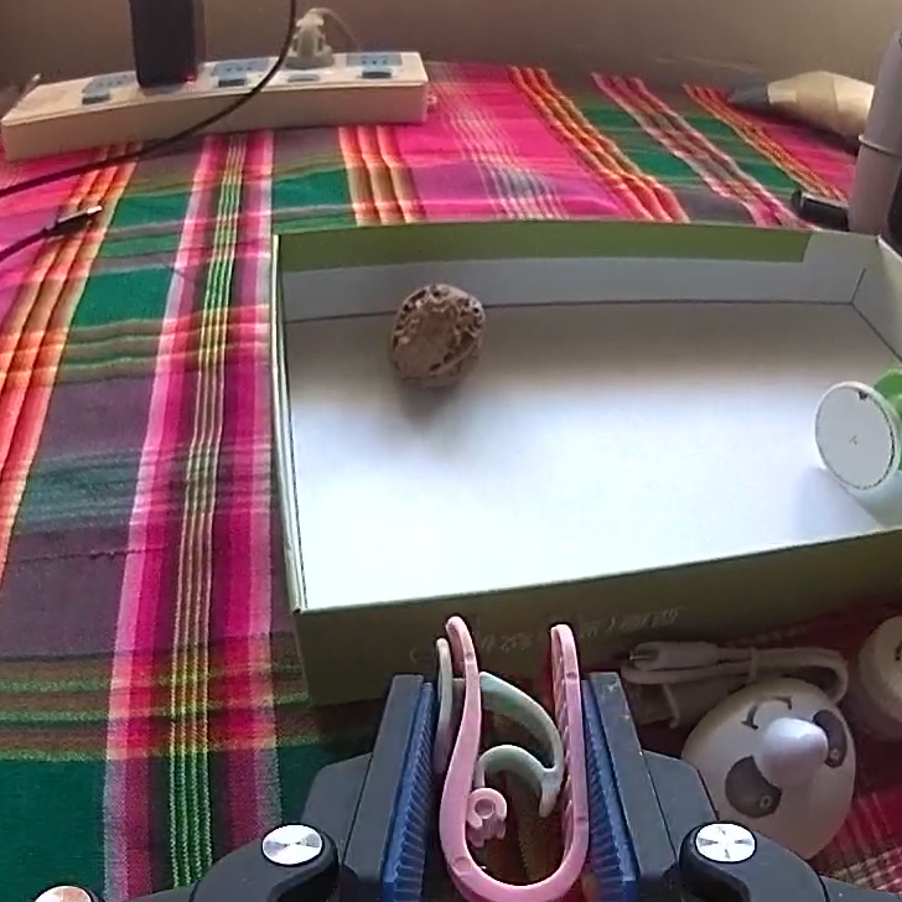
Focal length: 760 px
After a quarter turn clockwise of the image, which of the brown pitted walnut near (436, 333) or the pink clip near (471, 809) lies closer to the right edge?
the brown pitted walnut
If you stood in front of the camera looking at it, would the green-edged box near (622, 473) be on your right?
no
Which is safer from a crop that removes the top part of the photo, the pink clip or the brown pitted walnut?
the pink clip
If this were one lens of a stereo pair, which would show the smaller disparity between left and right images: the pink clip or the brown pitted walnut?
the brown pitted walnut
